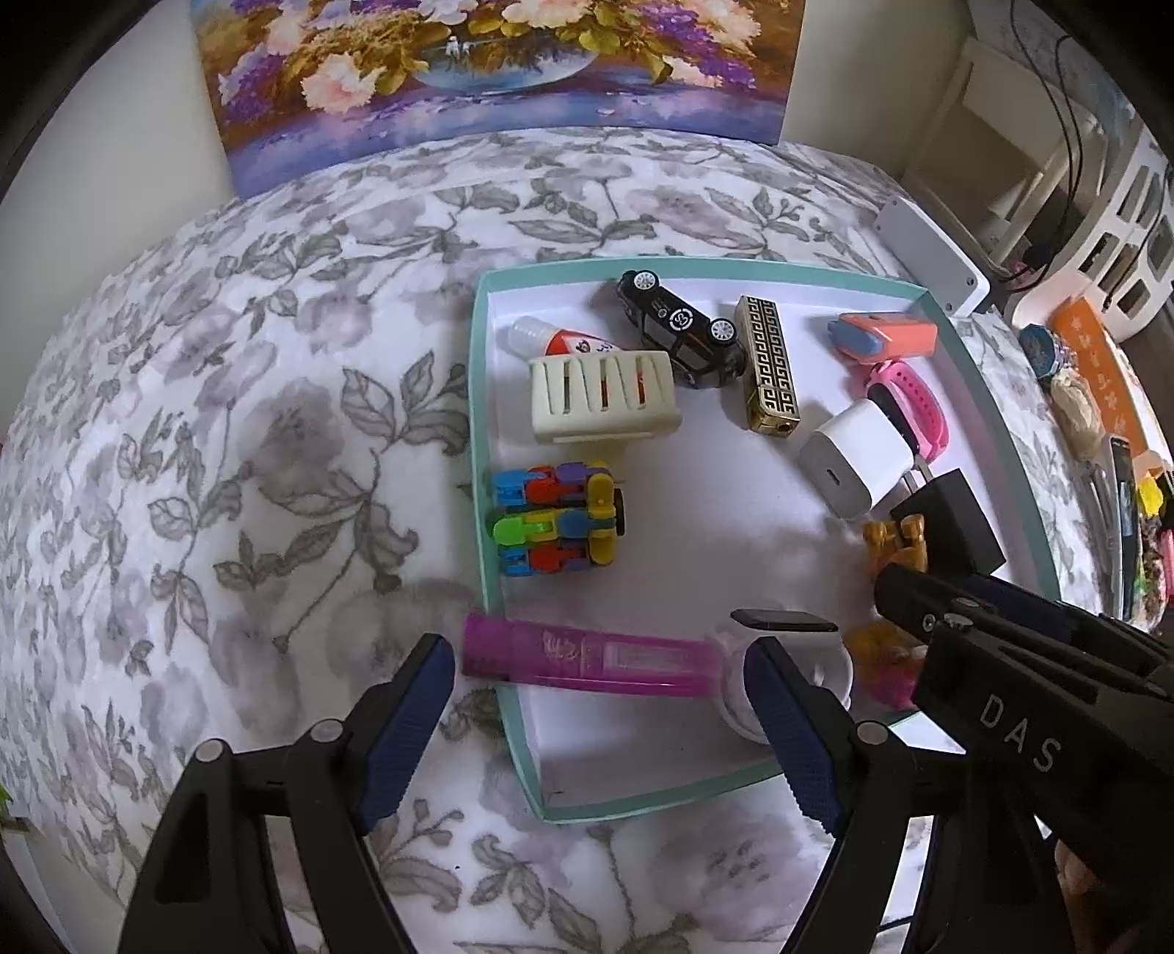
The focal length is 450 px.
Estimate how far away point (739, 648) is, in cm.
13.6
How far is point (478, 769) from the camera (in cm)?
14.5
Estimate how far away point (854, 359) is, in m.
0.22
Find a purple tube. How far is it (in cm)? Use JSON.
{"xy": [511, 650], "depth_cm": 12.5}
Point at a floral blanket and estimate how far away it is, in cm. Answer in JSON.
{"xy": [238, 508], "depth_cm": 17.3}
